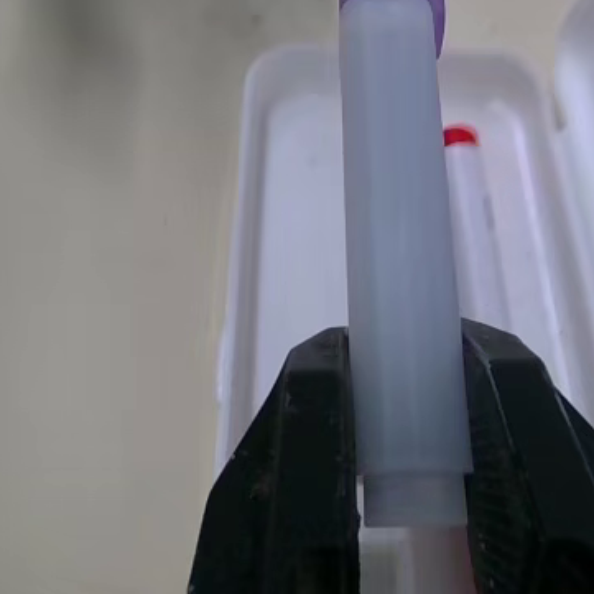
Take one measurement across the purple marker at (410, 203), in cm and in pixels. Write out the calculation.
Real size ≈ 1.5 cm
Opposite edges: (345, 207), (449, 202)
Size in the image = sqrt((449 - 345)^2 + (207 - 202)^2) = 104 px
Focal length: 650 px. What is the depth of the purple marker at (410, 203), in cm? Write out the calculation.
Distance = focal length * real size / size in the image = 650 * 1.5 / 104 = 9.4 cm
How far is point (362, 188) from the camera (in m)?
0.092
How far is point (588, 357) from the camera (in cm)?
18.1
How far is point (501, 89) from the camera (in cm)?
22.8
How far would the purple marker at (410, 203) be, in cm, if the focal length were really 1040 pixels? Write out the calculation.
Distance = focal length * real size / size in the image = 1040 * 1.5 / 104 = 15.0 cm
